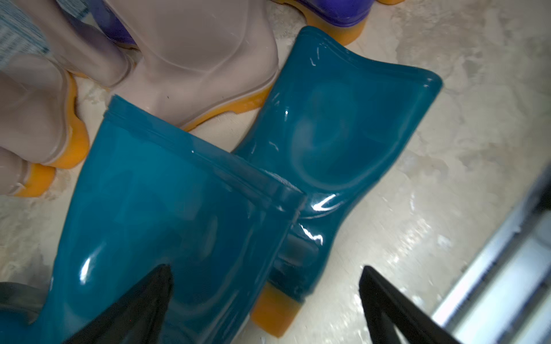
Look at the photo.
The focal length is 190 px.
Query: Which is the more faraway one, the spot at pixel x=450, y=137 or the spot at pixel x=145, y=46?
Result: the spot at pixel x=450, y=137
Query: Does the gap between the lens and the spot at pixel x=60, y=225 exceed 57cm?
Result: nope
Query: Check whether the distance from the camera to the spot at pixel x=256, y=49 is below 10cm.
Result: nope
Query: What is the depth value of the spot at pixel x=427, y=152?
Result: 20.5cm
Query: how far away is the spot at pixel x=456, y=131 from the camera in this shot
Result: 20.6cm
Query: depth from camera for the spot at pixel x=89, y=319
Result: 12.6cm
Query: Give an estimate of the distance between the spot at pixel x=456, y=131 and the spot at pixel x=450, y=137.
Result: 0.9cm
